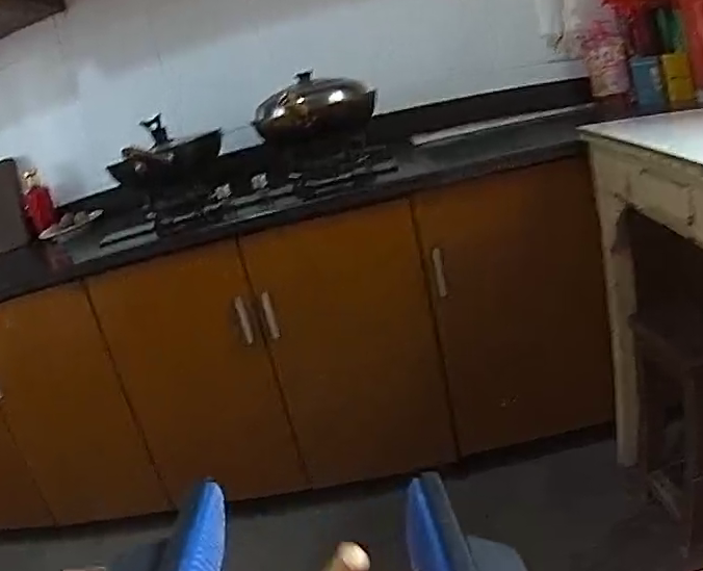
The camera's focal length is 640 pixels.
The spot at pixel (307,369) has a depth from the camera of 1.42 meters.
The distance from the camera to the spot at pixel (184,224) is 1.41 meters.
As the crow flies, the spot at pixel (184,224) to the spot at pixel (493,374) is 0.78 meters.
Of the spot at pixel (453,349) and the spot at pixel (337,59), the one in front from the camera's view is the spot at pixel (453,349).
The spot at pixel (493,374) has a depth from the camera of 1.43 meters.
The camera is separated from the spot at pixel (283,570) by 1.32 meters.
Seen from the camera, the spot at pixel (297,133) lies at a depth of 1.47 meters.
